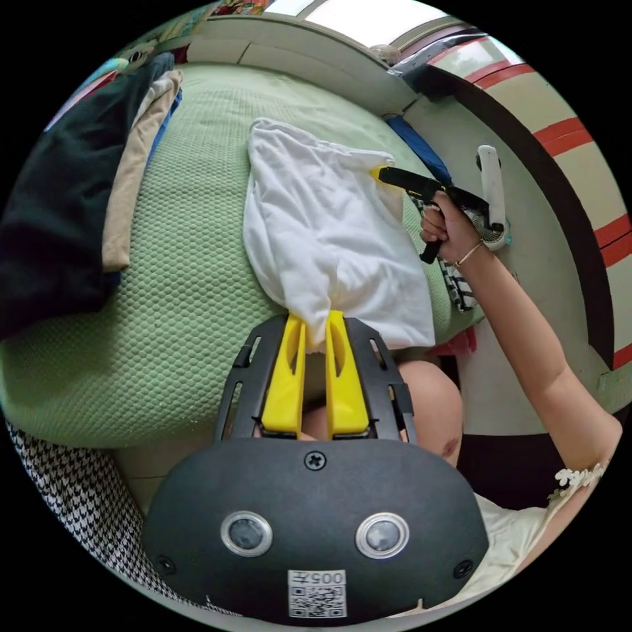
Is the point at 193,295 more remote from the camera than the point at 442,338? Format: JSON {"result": false}
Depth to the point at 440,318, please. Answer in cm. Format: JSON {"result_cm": 33.1}
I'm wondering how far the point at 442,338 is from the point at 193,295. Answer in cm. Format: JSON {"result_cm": 47.2}
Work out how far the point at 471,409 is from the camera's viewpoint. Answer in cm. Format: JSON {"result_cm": 103.3}
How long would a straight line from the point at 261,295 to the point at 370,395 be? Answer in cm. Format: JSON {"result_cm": 13.3}
